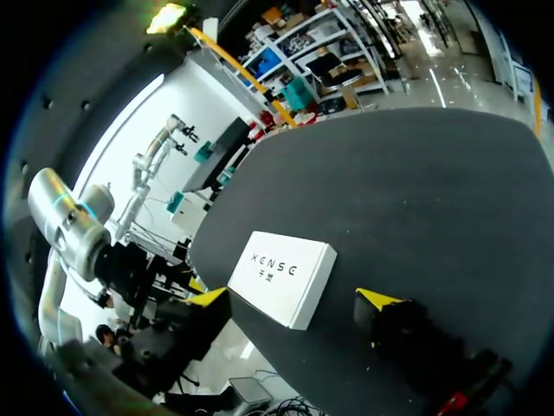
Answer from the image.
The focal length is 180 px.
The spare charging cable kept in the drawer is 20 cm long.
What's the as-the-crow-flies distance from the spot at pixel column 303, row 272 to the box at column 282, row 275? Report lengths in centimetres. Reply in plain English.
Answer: Around 4 centimeters.
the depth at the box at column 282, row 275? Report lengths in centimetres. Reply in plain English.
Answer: Estimated at 30 centimeters.
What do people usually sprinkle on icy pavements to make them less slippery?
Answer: Salt or grit
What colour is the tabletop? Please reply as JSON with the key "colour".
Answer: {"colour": "dark grey"}
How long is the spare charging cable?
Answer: The spare charging cable is 20 cm long.
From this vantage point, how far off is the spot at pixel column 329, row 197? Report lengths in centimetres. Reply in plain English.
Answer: I'd estimate 38 centimeters.
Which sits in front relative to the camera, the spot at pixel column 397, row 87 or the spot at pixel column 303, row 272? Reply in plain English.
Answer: Pretty sure it's the spot at pixel column 303, row 272.
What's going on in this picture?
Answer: A wide-angle view shows a gripper with yellow-tipped fingers reaching towards a white box on a dark table, with a robot arm and cluttered shelves in the background.
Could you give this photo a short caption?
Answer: Robot gripper approaching a boxed item
